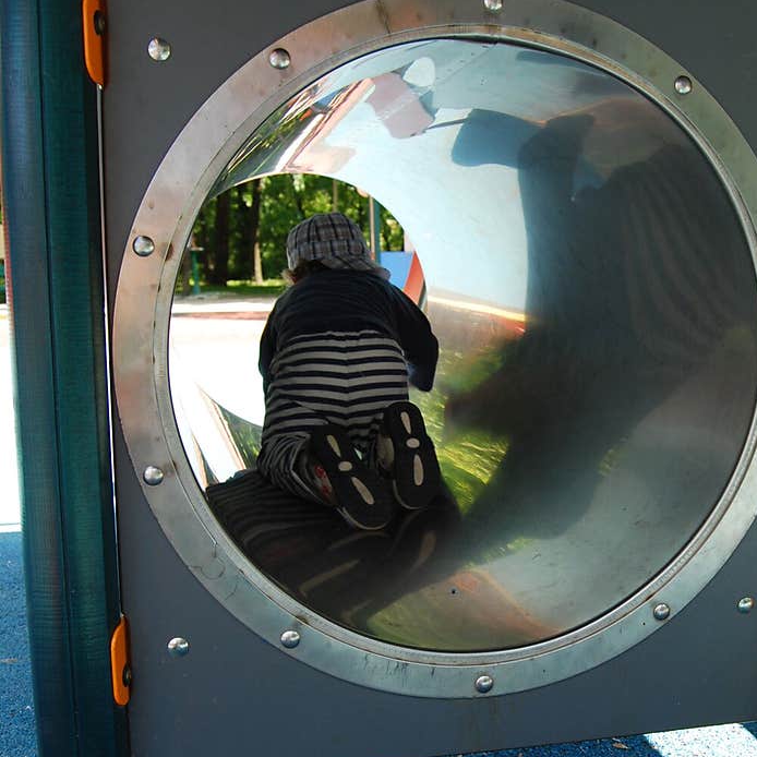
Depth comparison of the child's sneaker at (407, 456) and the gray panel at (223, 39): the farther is the child's sneaker.
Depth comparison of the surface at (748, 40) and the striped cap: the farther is the striped cap.
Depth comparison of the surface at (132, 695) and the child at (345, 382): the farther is the child at (345, 382).
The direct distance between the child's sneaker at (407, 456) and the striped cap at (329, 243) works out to 0.48 m.
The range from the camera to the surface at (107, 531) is 1.57 m.
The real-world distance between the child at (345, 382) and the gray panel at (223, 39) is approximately 0.93 m.
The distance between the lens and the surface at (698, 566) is 1.72 m.
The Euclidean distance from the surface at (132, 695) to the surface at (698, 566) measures 0.60 m.
